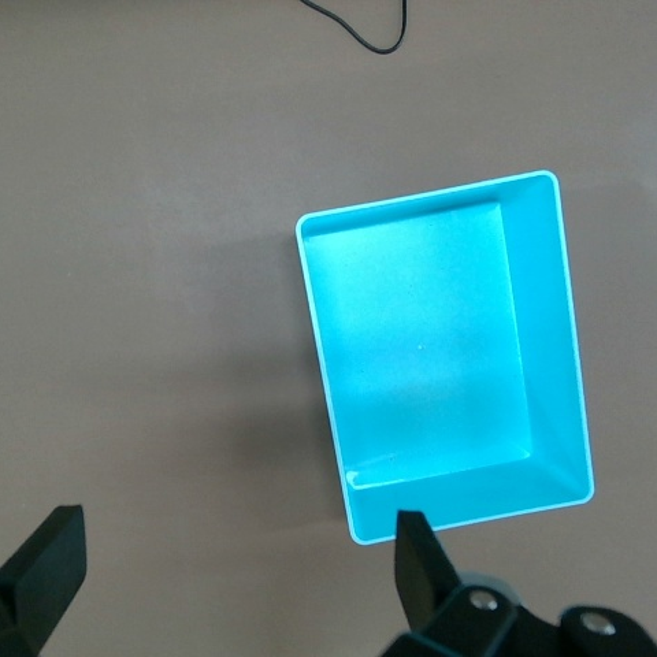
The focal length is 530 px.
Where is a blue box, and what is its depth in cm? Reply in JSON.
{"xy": [438, 290], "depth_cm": 58.4}
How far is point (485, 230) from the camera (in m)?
0.576
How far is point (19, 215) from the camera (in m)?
0.571
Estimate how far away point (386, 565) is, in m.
0.619
